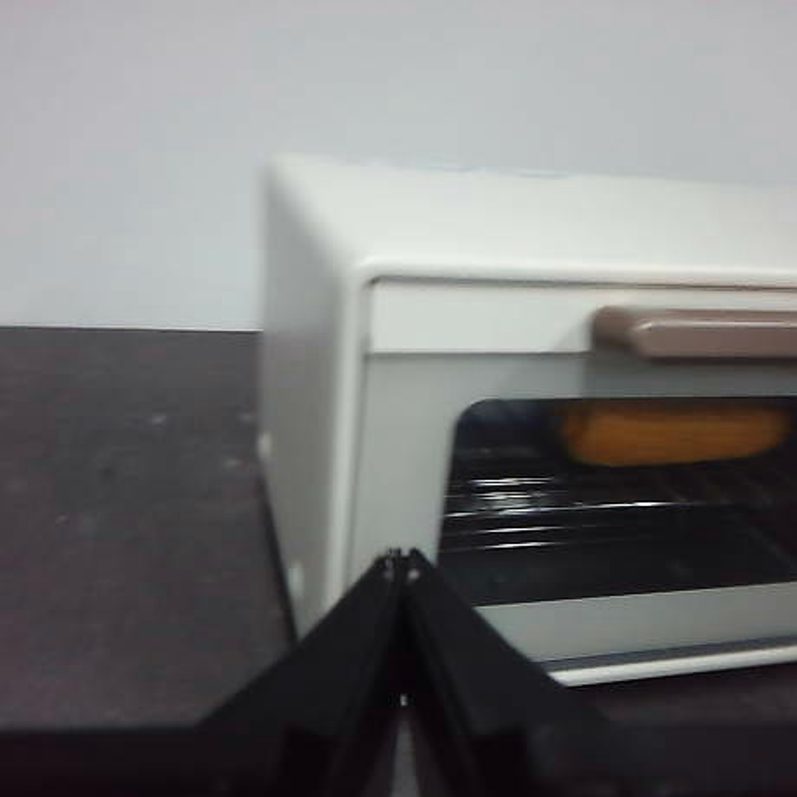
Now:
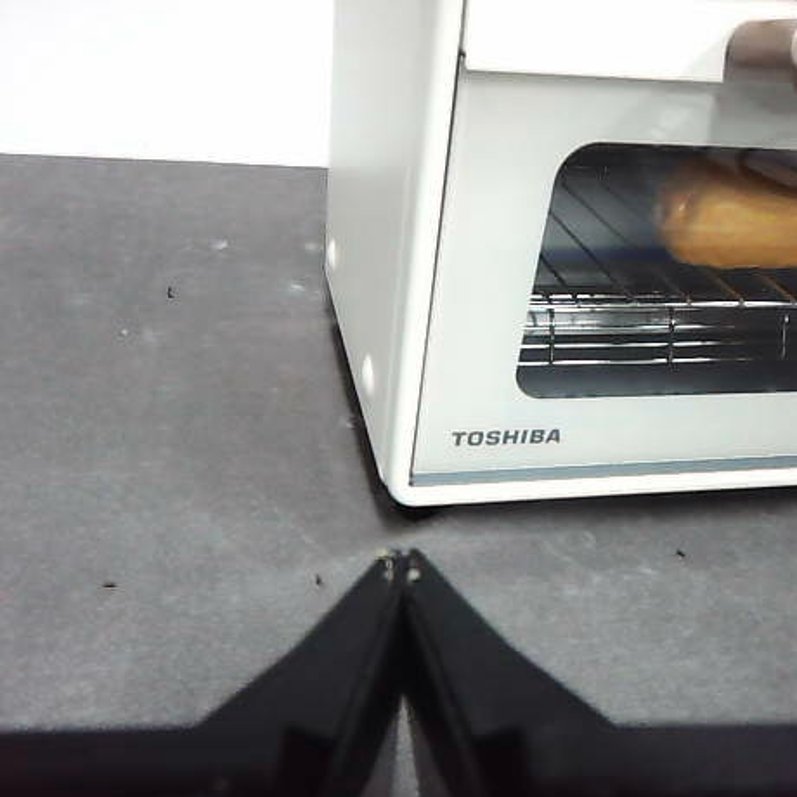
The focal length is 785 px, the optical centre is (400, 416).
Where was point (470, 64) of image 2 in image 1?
[373, 349]
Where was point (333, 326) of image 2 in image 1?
[264, 506]
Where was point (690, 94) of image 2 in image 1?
[562, 361]
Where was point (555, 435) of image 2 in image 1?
hidden
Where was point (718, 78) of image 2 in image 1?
[584, 349]
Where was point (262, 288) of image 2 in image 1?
[199, 465]
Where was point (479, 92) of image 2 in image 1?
[382, 368]
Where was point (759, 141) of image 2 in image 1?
[626, 392]
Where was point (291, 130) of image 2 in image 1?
[230, 300]
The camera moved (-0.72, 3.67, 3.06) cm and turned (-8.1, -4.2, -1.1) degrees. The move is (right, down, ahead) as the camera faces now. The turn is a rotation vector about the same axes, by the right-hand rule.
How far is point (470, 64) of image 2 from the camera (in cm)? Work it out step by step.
In image 1: (373, 349)
Lens distortion: small
With the camera's turn undone = (373, 349) rotated by (8.1, 4.2, 1.1) degrees = (433, 235)
Parallax in y = 235 − 64 = 171 px
Pixels from centre = 235 − 416 = -181 px
Depth = (focal length × move down − pixels from centre × move ahead) / parallax = (785 × 3.67 − (-181) × 3.06) / 171 = (2880.95 − (-553.86)) / 171 = 3434.81 / 171 = 20.1 cm
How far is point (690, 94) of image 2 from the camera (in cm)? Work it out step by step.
In image 1: (562, 361)
Lens distortion: small
With the camera's turn undone = (562, 361) rotated by (8.1, 4.2, 1.1) degrees = (629, 249)
Parallax in y = 249 − 94 = 155 px
Pixels from centre = 249 − 416 = -167 px
Depth = (focal length × move down − pixels from centre × move ahead) / parallax = (785 × 3.67 − (-167) × 3.06) / 155 = (2880.95 − (-511.02)) / 155 = 3391.97 / 155 = 21.9 cm
